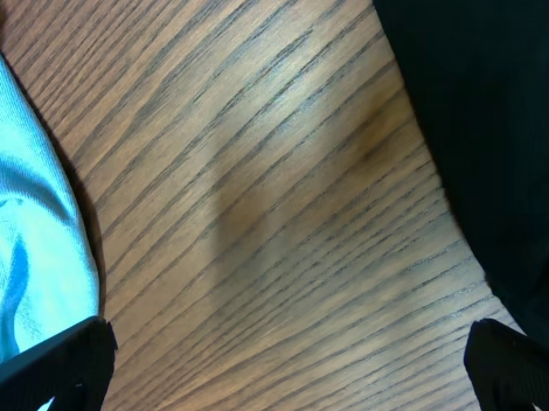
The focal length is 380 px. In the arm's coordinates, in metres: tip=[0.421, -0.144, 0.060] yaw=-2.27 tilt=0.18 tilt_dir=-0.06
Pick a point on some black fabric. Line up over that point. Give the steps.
Black fabric: pixel (533, 65)
Spot straight below the gripper: (307, 238)
Gap right in the image: about 0.075 m
Gap up in the image: about 0.069 m
Image right, in the arm's axes = (cos(yaw), sin(yaw)) = (cos(-2.27), sin(-2.27)) = (-0.644, -0.765)
Image up, in the arm's axes = (-sin(yaw), cos(yaw)) = (0.765, -0.644)
Move = gap right * image right + gap up * image up = 0.075 * (-0.644, -0.765) + 0.069 * (0.765, -0.644) = (0.004, -0.102) m
Target = tip + move = (0.421, -0.144) + (0.004, -0.102) = (0.425, -0.246) m
Distance to move = sqrt(0.004^2 + (-0.102)^2) = 0.102 m
Lined up before the move (within 0.02 m)? 0.102 >= 0.02, so no
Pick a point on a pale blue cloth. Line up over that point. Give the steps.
Pale blue cloth: pixel (8, 288)
Spot straight below the gripper: (307, 238)
Gap right in the image: about -0.146 m
Gap up in the image: about -0.036 m
Image right, in the arm's axes = (cos(yaw), sin(yaw)) = (cos(-2.27), sin(-2.27)) = (-0.644, -0.765)
Image up, in the arm's axes = (-sin(yaw), cos(yaw)) = (0.765, -0.644)
Move = gap right * image right + gap up * image up = -0.146 * (-0.644, -0.765) + (-0.036) * (0.765, -0.644) = (0.066, 0.135) m
Target = tip + move = (0.421, -0.144) + (0.066, 0.135) = (0.487, -0.009) m
Distance to move = sqrt(0.066^2 + 0.135^2) = 0.150 m
Lined up before the move (within 0.02 m)? 0.150 >= 0.02, so no
